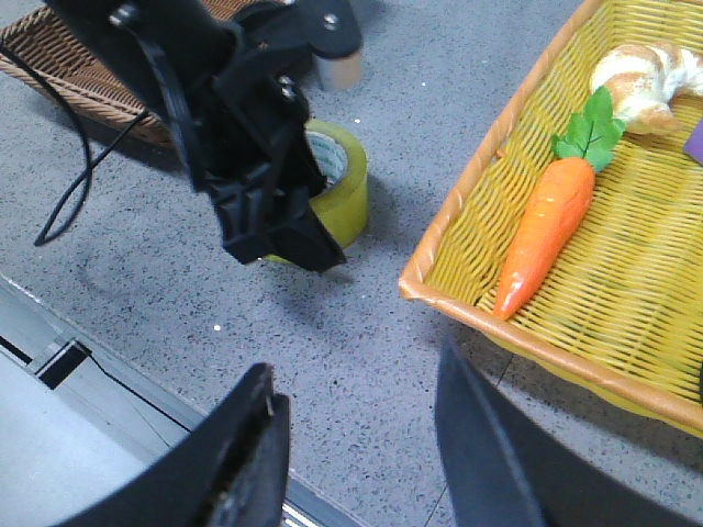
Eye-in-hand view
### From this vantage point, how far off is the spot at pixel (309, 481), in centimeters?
Maybe 30 centimeters.

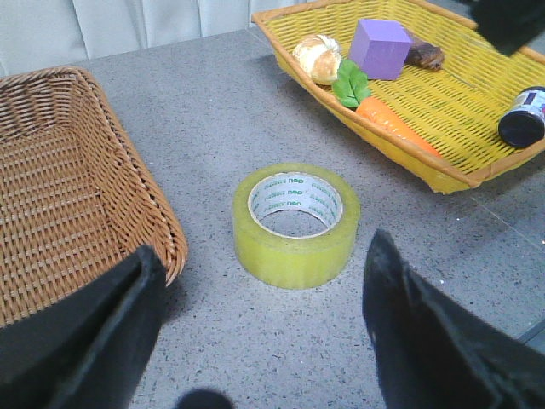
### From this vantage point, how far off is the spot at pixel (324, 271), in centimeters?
Maybe 34 centimeters.

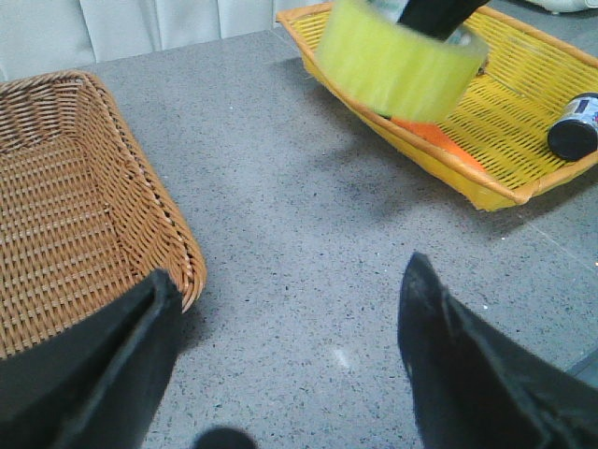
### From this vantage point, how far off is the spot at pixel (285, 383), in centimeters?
Maybe 31 centimeters.

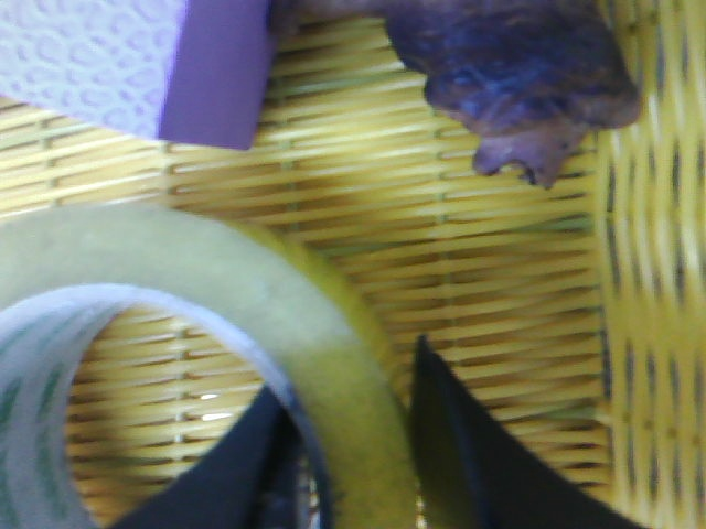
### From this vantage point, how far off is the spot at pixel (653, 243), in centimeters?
Maybe 12 centimeters.

